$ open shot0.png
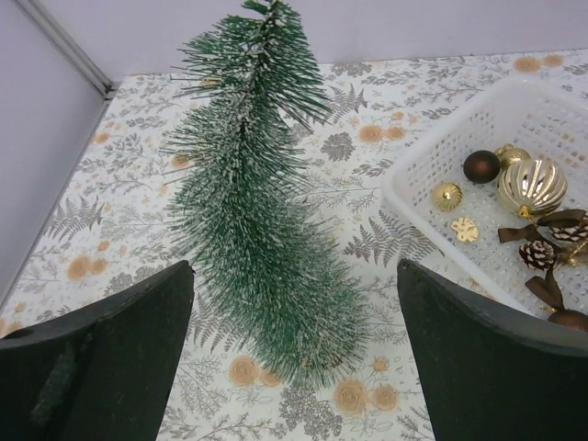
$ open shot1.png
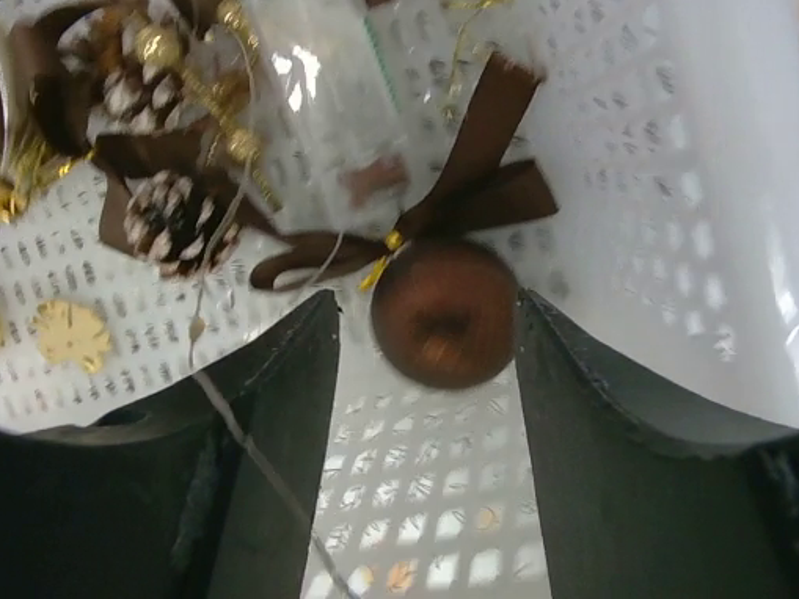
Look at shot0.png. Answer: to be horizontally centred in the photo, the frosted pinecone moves left.
